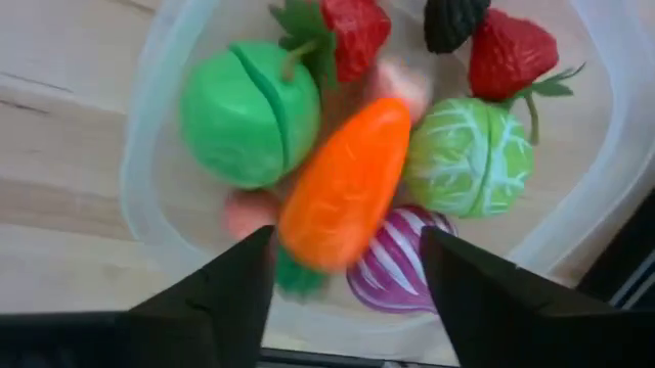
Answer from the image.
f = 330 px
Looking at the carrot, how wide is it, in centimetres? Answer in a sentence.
A grasp on the carrot requires a jaw opening of about 3.3cm.
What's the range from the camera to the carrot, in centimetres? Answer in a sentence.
As far as I can tell, the carrot is 11.7cm from the camera.
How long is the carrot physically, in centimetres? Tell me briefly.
Physically, the carrot is about 7.1cm in length.
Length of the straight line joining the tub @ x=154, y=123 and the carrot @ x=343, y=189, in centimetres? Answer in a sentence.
A string stretched from the tub to the carrot would measure 9.4cm.
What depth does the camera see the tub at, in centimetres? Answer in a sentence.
Seen from the camera, the tub lies at a depth of 14.9cm.
